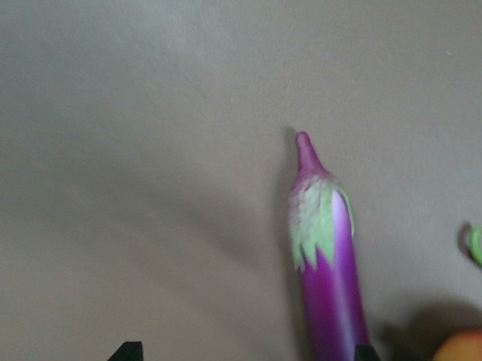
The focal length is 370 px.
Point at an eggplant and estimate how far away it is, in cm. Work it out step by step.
Position in the image: (330, 281)
Opposite edges: (301, 288), (357, 280)
Apparent size = sqrt((357 - 301)**2 + (288 - 280)**2) = 57 px
Actual size ~ 3.3 cm
Depth = focal length * actual size / apparent size = 370 * 3.3 / 57 = 21.4 cm
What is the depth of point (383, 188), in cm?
23.3
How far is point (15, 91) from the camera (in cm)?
22.2
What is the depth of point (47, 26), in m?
0.214
